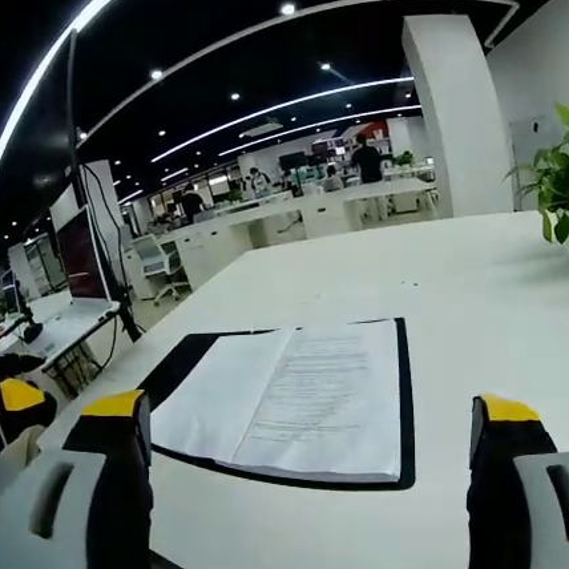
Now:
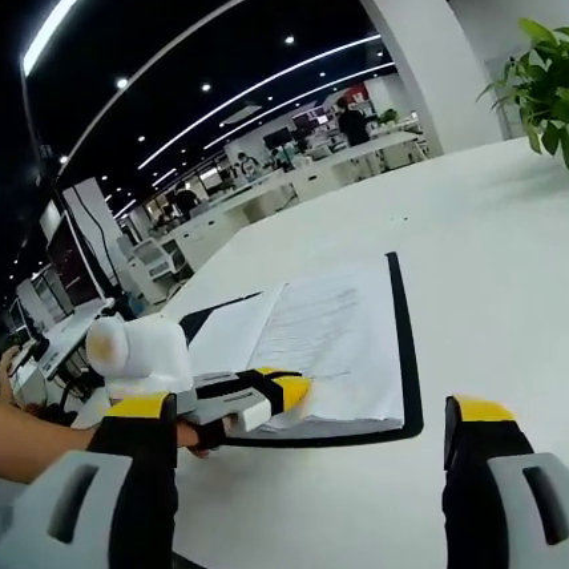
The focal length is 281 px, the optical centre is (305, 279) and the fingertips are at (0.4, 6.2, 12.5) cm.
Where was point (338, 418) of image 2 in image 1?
[339, 466]
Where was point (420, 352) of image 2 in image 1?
[417, 417]
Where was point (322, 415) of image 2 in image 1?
[325, 462]
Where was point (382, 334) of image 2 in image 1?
[385, 395]
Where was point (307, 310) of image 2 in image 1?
[318, 361]
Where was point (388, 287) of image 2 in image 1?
[395, 352]
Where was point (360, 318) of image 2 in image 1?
[368, 379]
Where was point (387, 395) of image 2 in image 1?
[386, 451]
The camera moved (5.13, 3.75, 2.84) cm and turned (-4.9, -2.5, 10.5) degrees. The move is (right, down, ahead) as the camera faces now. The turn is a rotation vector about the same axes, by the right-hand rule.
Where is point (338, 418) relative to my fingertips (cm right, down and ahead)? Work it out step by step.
Same point in image 1: (339, 466)
Lens distortion: too large to triangulate
Depth by eye ≈ 21.2 cm
Right of the camera ≈ 2.7 cm
Down from the camera ≈ 11.5 cm
From the fingertips = (right, down, depth) - fingertips = (2.7, 11.5, 21.2) - (0.4, 6.2, 12.5) = (2.3, 5.3, 8.7) cm
Between the fingers? no
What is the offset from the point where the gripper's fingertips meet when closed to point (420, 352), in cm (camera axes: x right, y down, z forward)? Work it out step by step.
Same point in image 1: (417, 417)
Lens distortion: too large to triangulate
Depth by eye ≈ 25.2 cm
Right of the camera ≈ 11.2 cm
Down from the camera ≈ 7.2 cm
From the fingertips = (right, down, depth) - fingertips = (11.2, 7.2, 25.2) - (0.4, 6.2, 12.5) = (10.8, 1.0, 12.7) cm
Between the fingers? no
